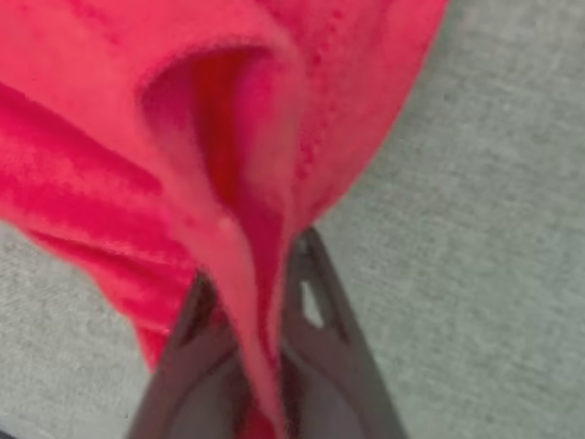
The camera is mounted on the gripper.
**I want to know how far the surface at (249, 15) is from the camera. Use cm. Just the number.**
10.6

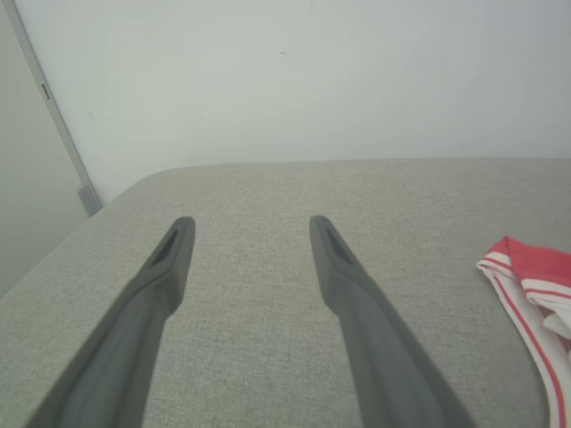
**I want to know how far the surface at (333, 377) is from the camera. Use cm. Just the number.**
20.0

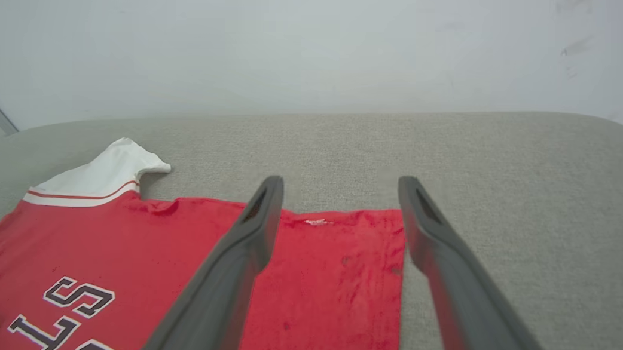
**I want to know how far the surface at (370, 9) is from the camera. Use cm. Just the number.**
49.6

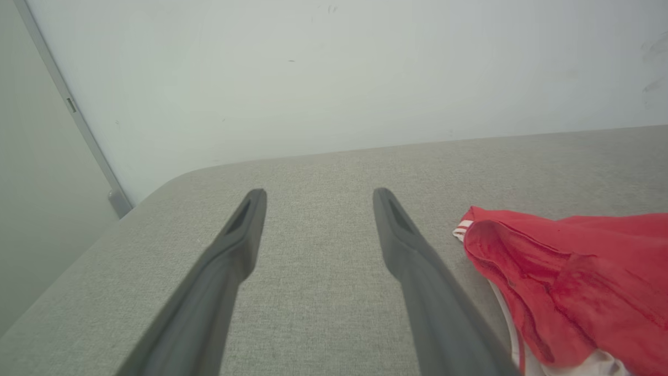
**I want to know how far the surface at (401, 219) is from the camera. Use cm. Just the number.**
8.7

